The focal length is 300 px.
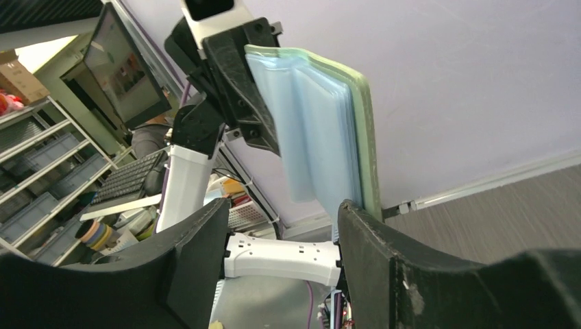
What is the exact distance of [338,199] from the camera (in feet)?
0.508

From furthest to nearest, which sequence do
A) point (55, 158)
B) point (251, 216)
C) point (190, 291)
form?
point (55, 158) → point (251, 216) → point (190, 291)

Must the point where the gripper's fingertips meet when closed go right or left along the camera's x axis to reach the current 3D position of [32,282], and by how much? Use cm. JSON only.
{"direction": "left", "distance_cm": 3.2}

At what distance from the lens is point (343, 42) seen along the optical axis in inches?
24.09

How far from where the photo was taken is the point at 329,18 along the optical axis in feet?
1.933

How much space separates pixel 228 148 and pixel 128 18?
0.362 meters

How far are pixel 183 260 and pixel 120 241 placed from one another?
359.9 cm

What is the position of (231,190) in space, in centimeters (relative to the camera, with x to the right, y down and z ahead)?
(-20.3, 8.4, 110.0)

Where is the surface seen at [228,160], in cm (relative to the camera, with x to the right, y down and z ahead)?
(-15.5, -2.0, 78.8)

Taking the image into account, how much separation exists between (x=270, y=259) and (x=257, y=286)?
1.071ft

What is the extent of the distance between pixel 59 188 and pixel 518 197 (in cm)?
417.1

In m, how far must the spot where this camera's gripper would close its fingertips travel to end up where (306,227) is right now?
0.732

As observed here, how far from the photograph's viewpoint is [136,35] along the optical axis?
64.1cm

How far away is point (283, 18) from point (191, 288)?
0.615m

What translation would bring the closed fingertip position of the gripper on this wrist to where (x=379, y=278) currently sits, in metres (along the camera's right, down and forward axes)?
(0.029, 0.013, -0.066)

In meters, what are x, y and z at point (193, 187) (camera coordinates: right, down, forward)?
(-0.132, 0.027, 0.420)

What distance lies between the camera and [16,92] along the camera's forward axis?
3175 millimetres

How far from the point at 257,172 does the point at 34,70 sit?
13.852 ft

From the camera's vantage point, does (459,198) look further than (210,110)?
Yes

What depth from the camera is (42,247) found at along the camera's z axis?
9.809 feet

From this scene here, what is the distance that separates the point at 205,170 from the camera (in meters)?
0.408

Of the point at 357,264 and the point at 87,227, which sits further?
the point at 87,227

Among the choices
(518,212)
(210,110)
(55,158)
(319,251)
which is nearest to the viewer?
(210,110)

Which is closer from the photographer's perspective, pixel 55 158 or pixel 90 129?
pixel 55 158

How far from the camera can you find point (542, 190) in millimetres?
578

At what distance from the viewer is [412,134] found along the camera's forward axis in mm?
701

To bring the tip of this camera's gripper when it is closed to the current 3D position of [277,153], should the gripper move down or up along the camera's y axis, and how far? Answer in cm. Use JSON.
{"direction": "up", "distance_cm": 3.0}
